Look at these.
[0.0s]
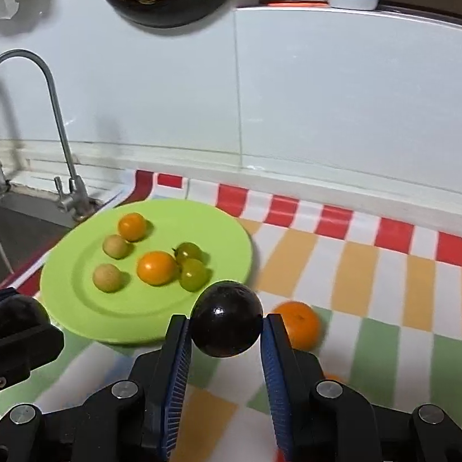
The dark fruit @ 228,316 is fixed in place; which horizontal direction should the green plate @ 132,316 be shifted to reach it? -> right
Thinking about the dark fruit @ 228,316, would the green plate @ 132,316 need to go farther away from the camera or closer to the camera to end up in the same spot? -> closer
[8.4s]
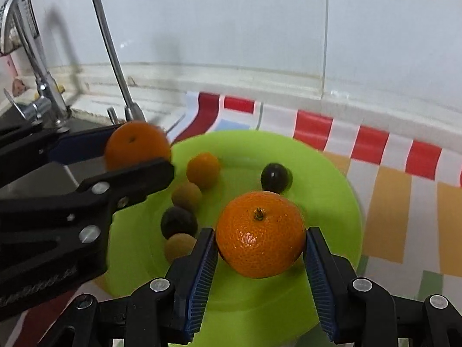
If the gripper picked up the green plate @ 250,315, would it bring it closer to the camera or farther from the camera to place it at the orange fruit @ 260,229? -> closer
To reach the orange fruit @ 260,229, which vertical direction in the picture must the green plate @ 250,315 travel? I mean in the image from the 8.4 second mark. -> up
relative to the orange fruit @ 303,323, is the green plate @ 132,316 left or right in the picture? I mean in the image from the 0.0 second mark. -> left
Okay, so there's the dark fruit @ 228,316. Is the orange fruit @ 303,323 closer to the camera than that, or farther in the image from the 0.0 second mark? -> farther
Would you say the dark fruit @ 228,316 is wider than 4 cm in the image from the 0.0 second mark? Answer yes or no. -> no
